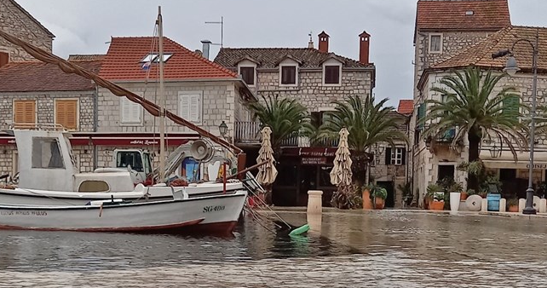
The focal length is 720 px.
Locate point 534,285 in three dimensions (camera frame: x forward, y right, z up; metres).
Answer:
(8.47, 3.07, -1.66)

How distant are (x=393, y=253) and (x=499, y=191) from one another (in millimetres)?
23350

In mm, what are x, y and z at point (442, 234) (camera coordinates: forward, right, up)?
(16778, 3946, -2117)

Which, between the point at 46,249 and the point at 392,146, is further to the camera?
the point at 392,146

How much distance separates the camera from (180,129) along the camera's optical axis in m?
33.4

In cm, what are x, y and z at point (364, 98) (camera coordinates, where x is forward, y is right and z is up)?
(3956, 500, 251)

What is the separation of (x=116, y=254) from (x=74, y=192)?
20.5 ft

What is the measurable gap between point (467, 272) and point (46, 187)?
38.3 feet

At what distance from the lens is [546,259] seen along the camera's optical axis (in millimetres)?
11477

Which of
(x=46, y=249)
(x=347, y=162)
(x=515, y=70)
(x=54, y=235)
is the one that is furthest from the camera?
(x=347, y=162)

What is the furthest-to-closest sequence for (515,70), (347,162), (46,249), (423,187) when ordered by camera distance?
(423,187)
(347,162)
(515,70)
(46,249)

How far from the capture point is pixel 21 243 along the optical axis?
1361 centimetres

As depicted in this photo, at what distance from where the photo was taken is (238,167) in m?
20.0

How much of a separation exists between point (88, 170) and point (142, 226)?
59.8 ft

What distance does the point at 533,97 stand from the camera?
86.7 ft

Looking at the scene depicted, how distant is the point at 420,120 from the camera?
33.8 m

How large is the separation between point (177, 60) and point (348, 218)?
48.3ft

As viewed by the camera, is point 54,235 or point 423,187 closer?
point 54,235

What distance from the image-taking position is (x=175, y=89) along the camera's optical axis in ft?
111

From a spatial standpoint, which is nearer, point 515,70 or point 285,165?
point 515,70

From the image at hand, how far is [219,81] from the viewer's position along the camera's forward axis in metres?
33.2

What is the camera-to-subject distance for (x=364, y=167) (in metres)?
35.3

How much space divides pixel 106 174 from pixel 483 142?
22631 mm
